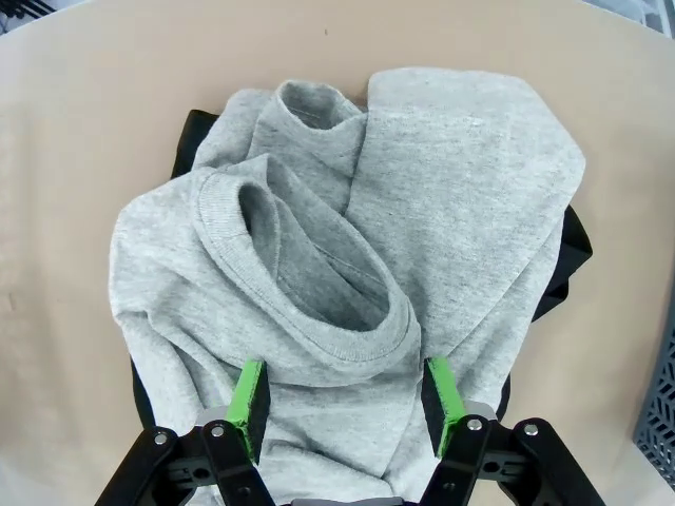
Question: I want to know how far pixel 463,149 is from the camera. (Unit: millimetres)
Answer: Roughly 146 millimetres.

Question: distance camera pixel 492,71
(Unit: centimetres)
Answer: Roughly 18.6 centimetres.

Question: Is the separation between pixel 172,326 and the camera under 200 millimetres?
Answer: Yes.

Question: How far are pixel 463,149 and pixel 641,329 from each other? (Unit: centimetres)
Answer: Roughly 23.2 centimetres.

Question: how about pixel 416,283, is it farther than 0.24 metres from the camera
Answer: No.

